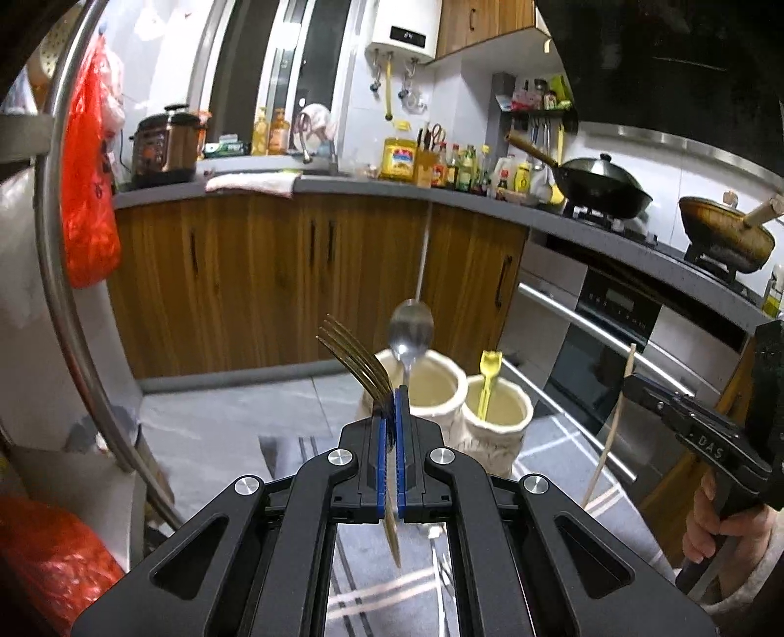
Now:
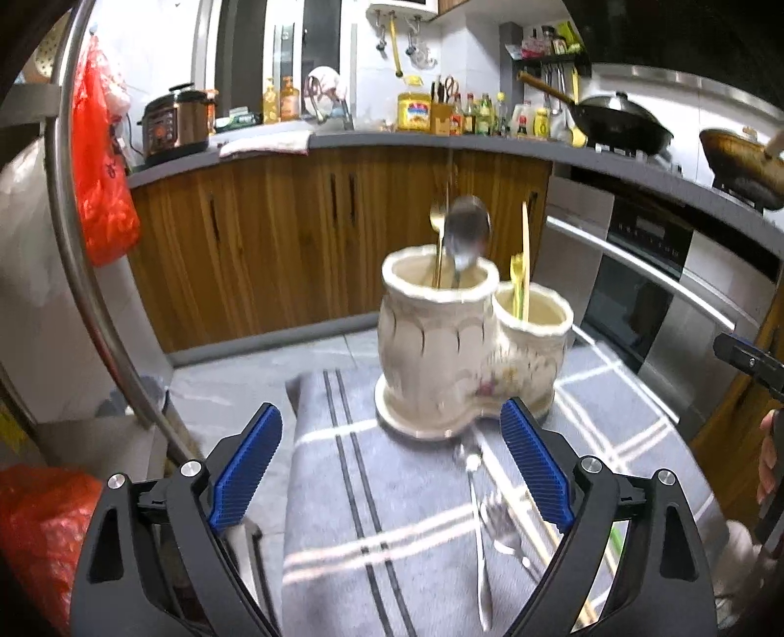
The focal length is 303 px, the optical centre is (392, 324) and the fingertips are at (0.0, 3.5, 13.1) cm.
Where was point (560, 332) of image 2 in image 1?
[520, 429]
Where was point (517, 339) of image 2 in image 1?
[479, 435]
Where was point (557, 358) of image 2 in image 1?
[515, 450]
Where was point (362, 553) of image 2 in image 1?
[340, 607]
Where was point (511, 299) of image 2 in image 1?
[478, 392]
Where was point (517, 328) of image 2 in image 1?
[480, 426]
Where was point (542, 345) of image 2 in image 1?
[501, 440]
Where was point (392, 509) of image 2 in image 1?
[364, 570]
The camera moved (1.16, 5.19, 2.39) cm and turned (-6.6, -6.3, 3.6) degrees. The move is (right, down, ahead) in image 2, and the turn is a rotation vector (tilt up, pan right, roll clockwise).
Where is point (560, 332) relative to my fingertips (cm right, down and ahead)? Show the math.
Match in image 1: (520, 429)
Lens distortion: too large to triangulate
Estimated depth ≈ 21.4 cm
Right of the camera ≈ 13.3 cm
Down from the camera ≈ 0.7 cm
Offset = (right, down, depth) - fingertips = (13.3, 0.7, 21.4) - (0.0, 3.5, 13.1) = (13.3, -2.8, 8.3) cm
Between the fingers? no
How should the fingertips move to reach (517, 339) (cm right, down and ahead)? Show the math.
Match in image 1: (479, 435)
Lens distortion: too large to triangulate
Estimated depth ≈ 22.5 cm
Right of the camera ≈ 9.8 cm
Down from the camera ≈ 1.2 cm
Offset = (right, down, depth) - fingertips = (9.8, 1.2, 22.5) - (0.0, 3.5, 13.1) = (9.8, -2.3, 9.4) cm
Between the fingers? no
